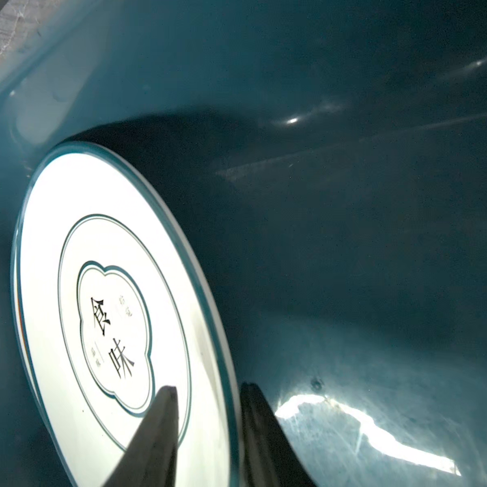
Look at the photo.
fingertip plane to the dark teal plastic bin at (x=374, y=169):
3 centimetres
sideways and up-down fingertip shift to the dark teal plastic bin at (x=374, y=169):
Right 6 centimetres, then up 7 centimetres
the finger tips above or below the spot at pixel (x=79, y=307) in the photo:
Below
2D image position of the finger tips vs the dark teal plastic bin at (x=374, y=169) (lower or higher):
Lower
